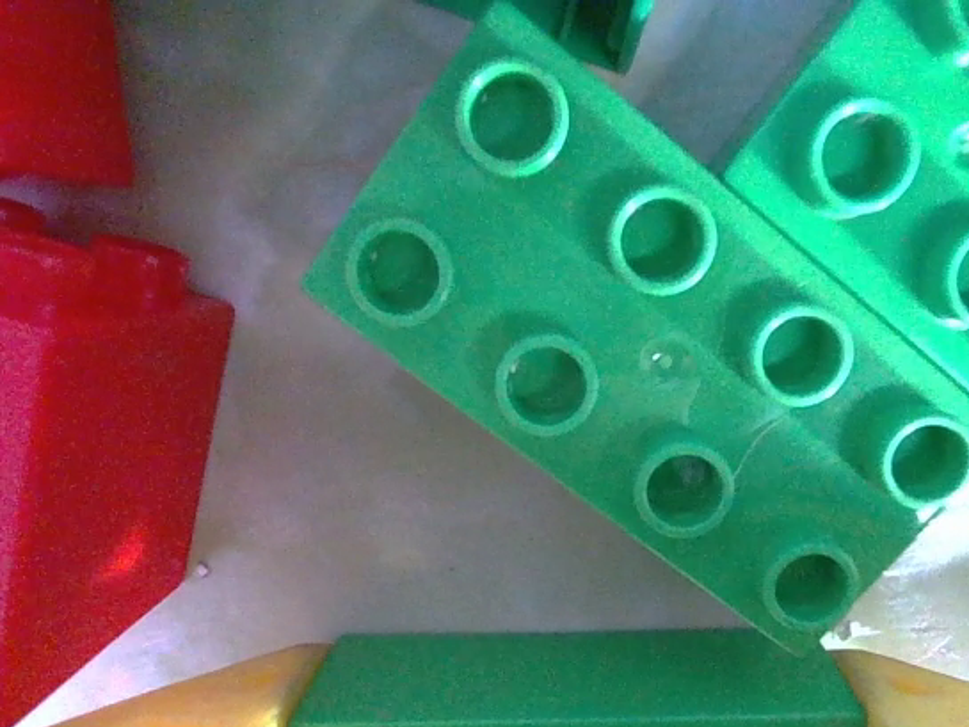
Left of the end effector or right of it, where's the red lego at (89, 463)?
left

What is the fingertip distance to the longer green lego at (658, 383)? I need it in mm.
46

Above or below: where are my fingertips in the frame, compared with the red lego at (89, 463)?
below

